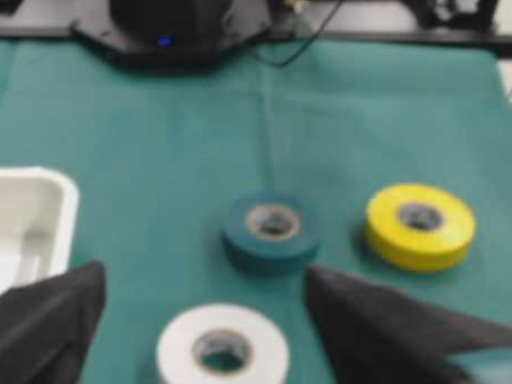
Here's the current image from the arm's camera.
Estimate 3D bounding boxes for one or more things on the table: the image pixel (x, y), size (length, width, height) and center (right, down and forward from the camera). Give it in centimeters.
blue tape roll: [263, 232], [7.0, 6.6, 1.9], [0.9, 3.0, 50.9] cm

